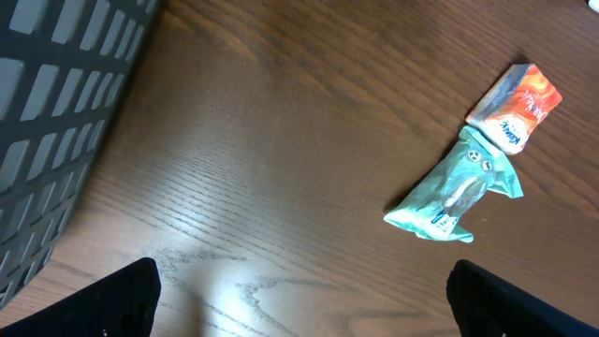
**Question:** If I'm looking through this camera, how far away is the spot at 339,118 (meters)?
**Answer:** About 0.294 m.

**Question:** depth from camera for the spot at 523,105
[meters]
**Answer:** About 0.277 m.

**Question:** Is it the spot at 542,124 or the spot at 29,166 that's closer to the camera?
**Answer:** The spot at 29,166.

